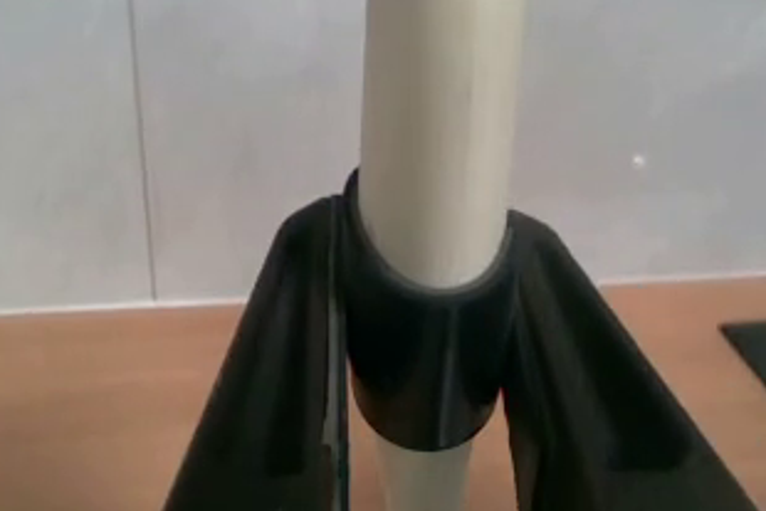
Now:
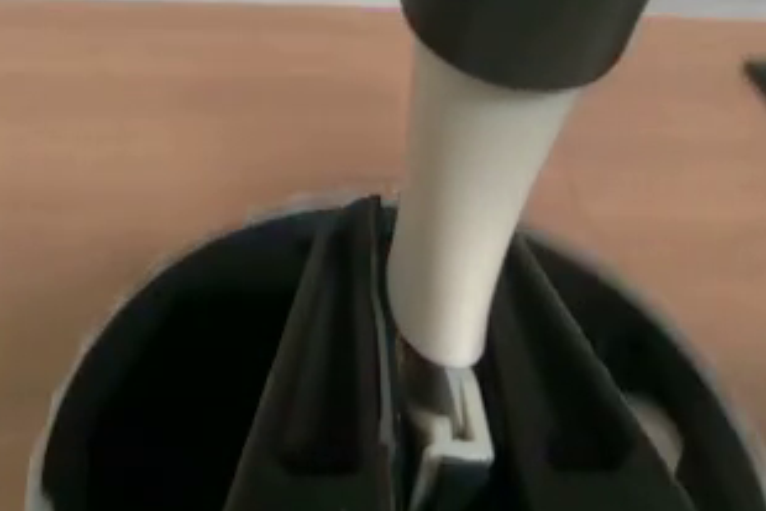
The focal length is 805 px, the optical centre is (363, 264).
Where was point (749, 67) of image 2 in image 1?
[725, 330]
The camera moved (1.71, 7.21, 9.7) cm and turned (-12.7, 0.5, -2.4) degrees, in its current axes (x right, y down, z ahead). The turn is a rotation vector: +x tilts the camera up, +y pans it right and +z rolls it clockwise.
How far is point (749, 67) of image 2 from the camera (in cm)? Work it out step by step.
Match in image 1: (725, 330)
Lens distortion: small
Corrected for the turn = (725, 330) rotated by (12.7, -0.5, 2.4) degrees = (719, 166)
Shift in y = 166 - 67 = 99 px
Pixels from centre = 166 - 264 = -98 px
Depth = (focal length × move down - pixels from centre × move ahead) / shift = (805 × 7.21 - (-98) × 9.7) / 99 = (5804.05 - (-950.6)) / 99 = 6754.65 / 99 = 68.2 cm
